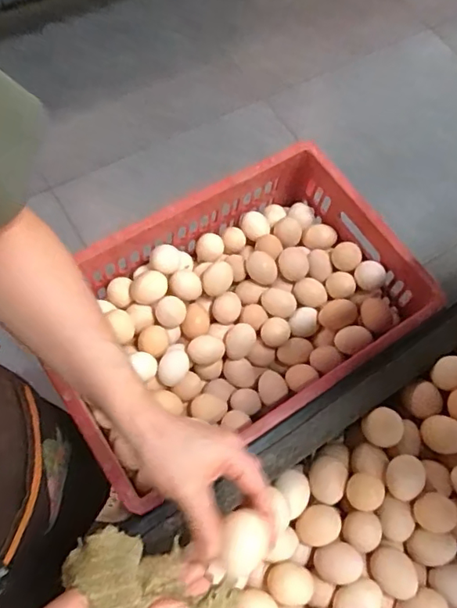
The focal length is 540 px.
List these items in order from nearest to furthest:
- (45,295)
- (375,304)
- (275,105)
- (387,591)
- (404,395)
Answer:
(45,295), (387,591), (404,395), (375,304), (275,105)

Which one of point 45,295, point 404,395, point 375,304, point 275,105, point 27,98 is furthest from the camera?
point 275,105

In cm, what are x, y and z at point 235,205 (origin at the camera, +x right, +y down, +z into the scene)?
(1.1, -14.4, 79.7)

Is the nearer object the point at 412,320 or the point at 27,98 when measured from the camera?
the point at 27,98

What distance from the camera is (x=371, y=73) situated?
2100mm

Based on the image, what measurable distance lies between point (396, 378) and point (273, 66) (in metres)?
1.879

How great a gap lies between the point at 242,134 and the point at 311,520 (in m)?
1.501

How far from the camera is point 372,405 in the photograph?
1.980ft

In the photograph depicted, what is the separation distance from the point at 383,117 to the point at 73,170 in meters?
1.138

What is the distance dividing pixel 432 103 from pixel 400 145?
0.244m

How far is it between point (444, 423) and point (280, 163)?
40.6 cm

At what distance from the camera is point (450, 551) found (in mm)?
580

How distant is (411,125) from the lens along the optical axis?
6.562 feet

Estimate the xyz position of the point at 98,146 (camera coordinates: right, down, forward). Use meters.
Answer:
(-0.426, -0.515, 1.792)

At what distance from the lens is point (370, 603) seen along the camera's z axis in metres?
0.555

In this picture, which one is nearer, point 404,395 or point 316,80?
point 404,395

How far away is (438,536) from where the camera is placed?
574 mm

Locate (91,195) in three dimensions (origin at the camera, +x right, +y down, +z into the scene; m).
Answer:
(-0.421, -0.334, 1.687)

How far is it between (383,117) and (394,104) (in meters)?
0.067

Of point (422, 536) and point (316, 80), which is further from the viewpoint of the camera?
point (316, 80)

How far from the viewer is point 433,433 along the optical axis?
0.623 meters

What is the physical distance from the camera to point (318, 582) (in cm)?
58.5

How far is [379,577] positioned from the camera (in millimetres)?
575
